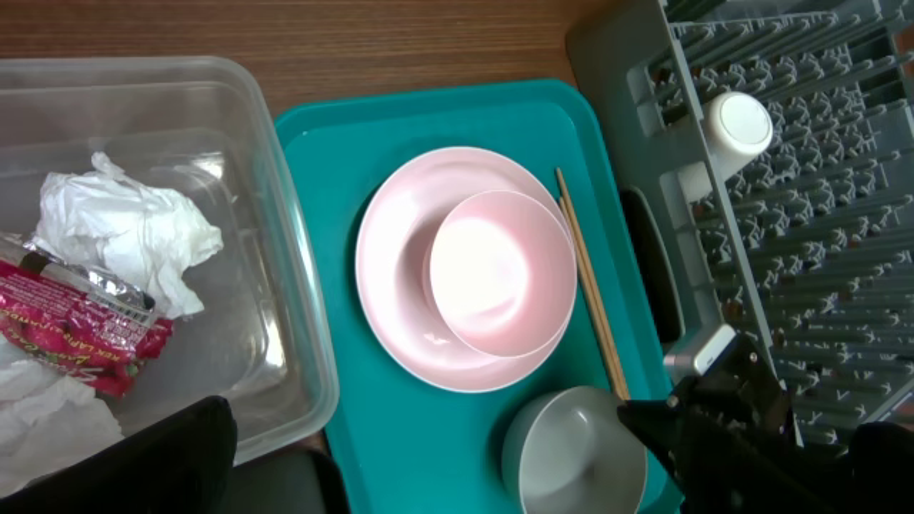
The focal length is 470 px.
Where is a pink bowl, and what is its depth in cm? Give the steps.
Position in the image: (503, 266)
Opposite edges: (502, 192), (502, 356)
Apparent size = 356 − 192 = 164 px
Actual size ≈ 12.2 cm
Depth = focal length × actual size ÷ apparent size = 470 × 12.2 ÷ 164 = 35.0 cm
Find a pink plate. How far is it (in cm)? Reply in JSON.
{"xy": [452, 173], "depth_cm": 36.3}
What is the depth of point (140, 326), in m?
0.239
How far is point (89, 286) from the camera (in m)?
0.229
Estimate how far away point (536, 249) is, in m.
0.376
